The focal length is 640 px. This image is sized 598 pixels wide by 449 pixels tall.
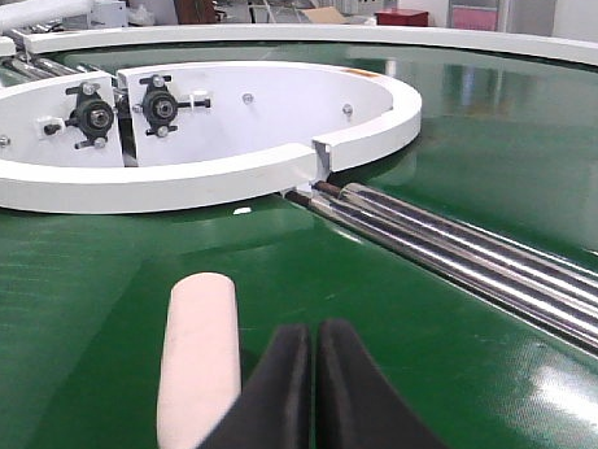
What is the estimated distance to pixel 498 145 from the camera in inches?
31.53

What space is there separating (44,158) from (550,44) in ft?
3.316

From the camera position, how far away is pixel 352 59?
4.629 ft

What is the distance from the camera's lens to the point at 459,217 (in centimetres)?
61.1

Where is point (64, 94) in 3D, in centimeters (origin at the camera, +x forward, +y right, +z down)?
(100.1, -36.4, -20.3)

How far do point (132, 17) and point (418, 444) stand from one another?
7.274 ft

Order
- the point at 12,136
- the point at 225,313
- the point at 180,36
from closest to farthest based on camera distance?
the point at 225,313, the point at 12,136, the point at 180,36

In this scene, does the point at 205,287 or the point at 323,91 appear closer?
the point at 205,287

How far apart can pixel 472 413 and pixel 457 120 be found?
2.077ft

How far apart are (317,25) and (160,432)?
1.566 metres

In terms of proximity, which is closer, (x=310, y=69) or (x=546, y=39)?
(x=310, y=69)

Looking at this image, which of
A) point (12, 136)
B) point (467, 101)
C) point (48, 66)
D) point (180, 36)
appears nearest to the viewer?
point (12, 136)

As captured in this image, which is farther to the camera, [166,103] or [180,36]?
[180,36]

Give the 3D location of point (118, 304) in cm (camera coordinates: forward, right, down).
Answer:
(47.3, -13.1, 5.8)

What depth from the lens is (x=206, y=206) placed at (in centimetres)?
63.0

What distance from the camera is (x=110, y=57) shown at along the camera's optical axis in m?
1.469

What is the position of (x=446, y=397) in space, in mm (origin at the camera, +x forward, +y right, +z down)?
(369, 85, 99)

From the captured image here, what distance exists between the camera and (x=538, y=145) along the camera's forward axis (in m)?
0.796

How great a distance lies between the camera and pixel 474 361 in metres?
0.399

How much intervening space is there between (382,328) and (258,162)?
10.16 inches

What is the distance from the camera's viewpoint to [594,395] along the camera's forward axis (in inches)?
14.45

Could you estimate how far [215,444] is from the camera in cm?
7.9

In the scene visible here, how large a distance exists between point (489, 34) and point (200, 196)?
108.9 cm
